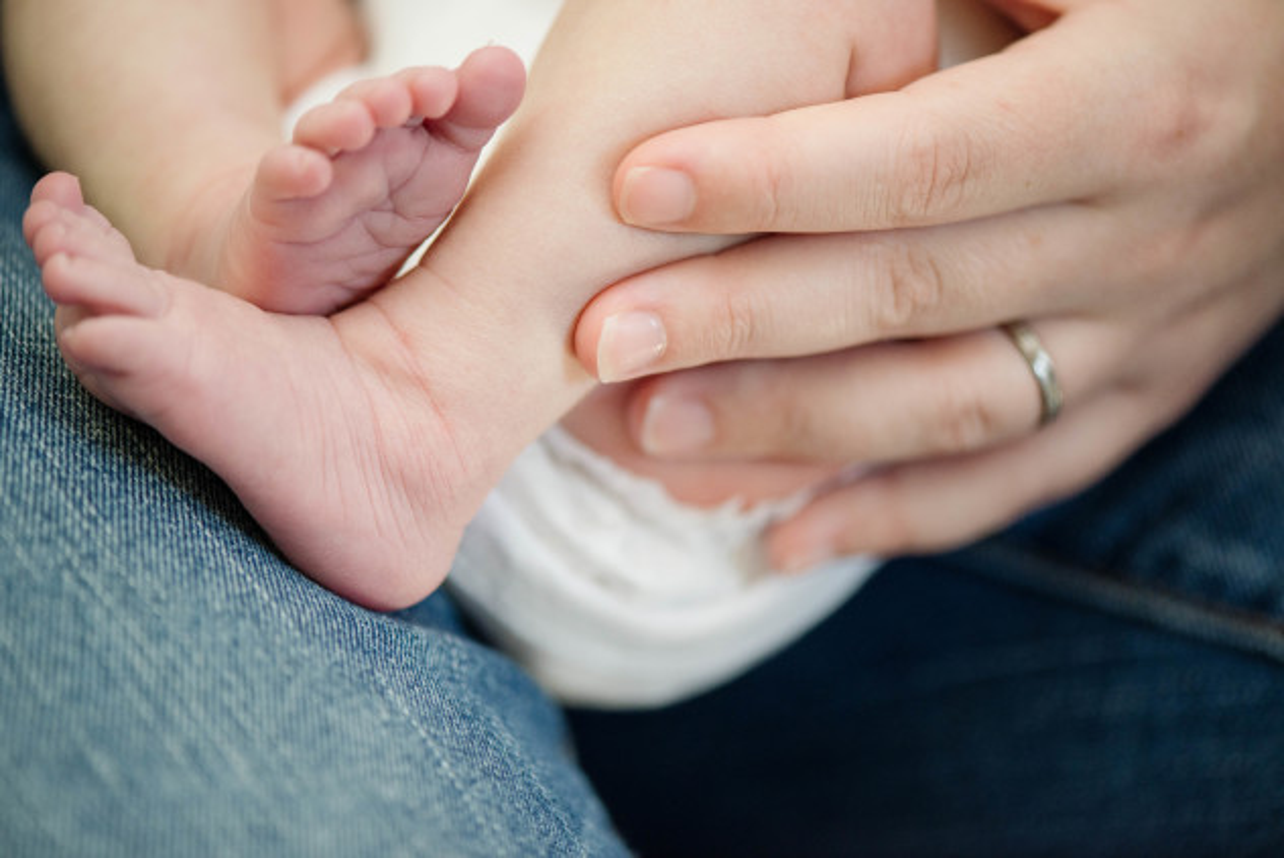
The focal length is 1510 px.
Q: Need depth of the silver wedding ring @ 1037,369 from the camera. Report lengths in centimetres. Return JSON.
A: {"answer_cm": 25.0}
